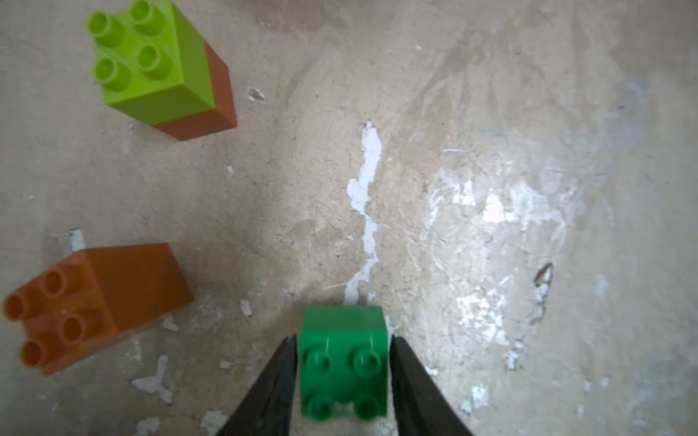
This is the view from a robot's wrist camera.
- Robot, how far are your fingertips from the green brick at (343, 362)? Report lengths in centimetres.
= 1.1
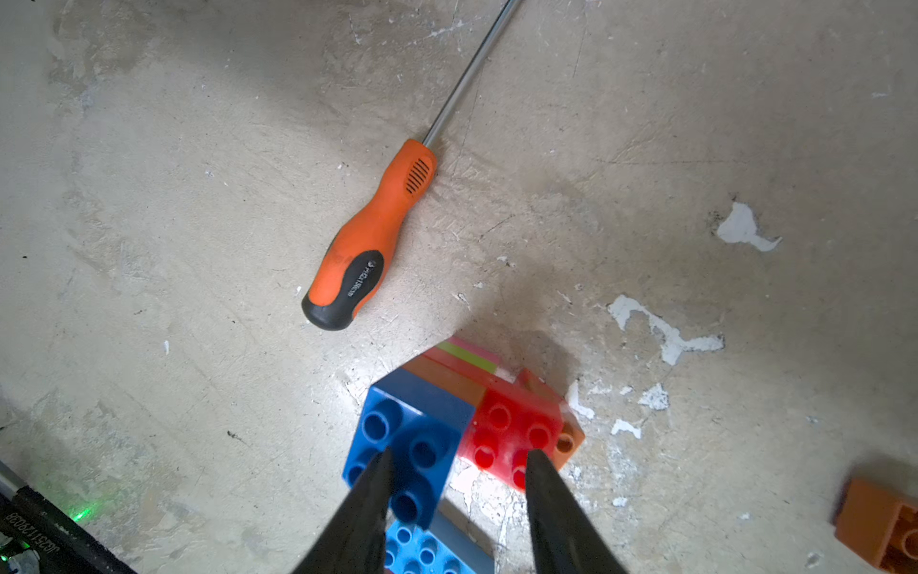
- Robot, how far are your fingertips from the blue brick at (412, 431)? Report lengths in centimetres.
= 1.7
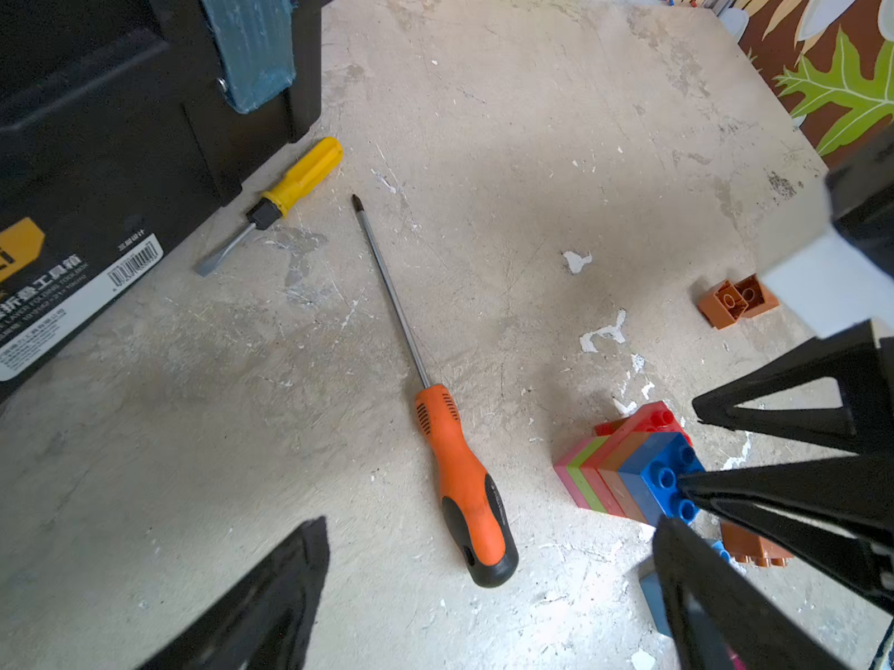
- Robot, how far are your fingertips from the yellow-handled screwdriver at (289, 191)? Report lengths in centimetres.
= 24.8
